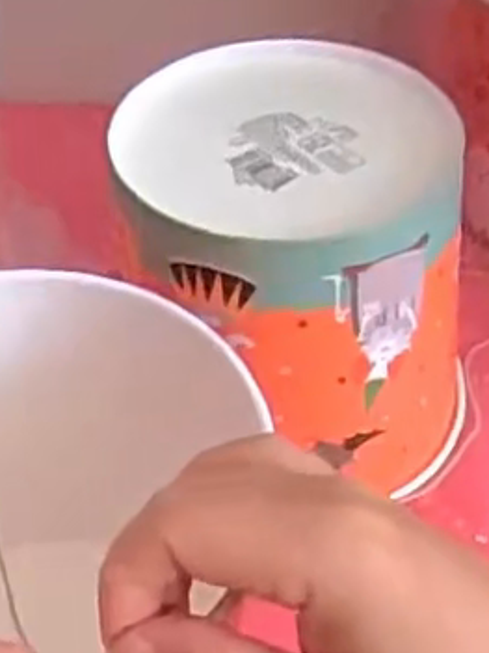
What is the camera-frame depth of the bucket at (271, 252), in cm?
44.5
